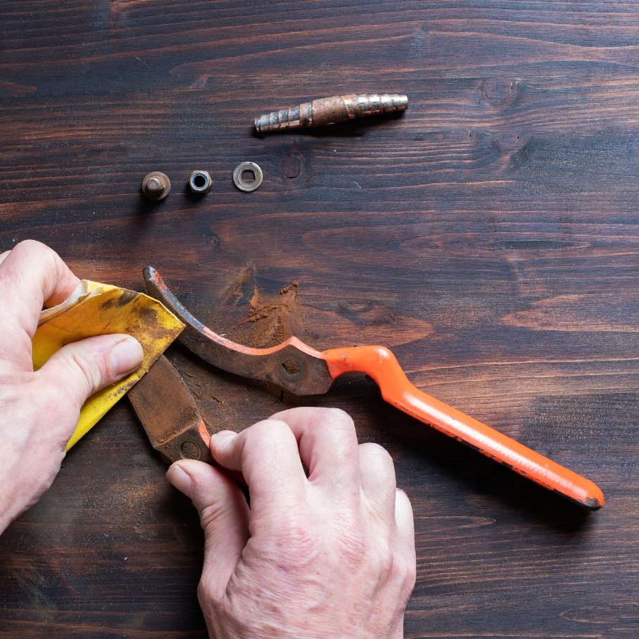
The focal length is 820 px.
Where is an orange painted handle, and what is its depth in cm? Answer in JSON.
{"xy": [460, 423], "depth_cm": 33.9}
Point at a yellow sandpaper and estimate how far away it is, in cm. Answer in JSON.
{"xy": [104, 321], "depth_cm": 33.5}
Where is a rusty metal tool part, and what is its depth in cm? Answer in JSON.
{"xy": [392, 387], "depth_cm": 34.0}
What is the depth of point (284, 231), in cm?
36.2
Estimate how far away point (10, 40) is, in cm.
36.9
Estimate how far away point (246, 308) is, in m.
0.360
